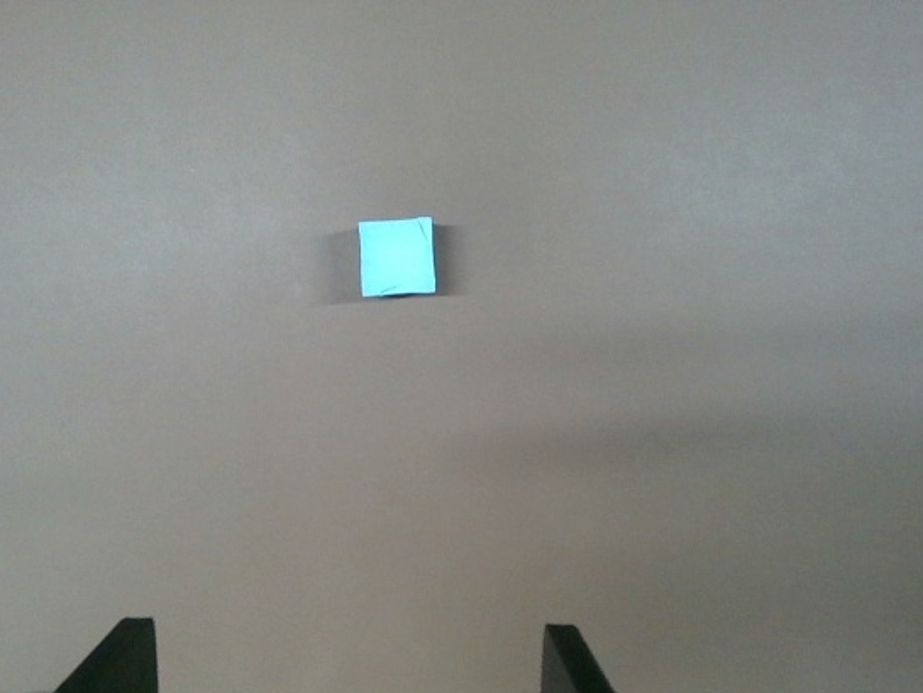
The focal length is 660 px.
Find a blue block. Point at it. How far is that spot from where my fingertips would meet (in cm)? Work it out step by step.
Where the fingertips would meet: pixel (350, 662), depth ≈ 16.4 cm
Blue block: pixel (395, 246), depth ≈ 53.6 cm
Forward = object depth - fingertip depth = 53.6 - 16.4 = 37.2 cm
Right of the fingertips ≈ 1.4 cm
Down from the fingertips ≈ -19.9 cm
Distance = √(forward² + right² + down²) = √(37.2² + 1.4² + (-19.9)²) = 42.2 cm
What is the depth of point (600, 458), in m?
0.62
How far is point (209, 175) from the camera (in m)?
0.58
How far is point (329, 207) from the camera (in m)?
0.58
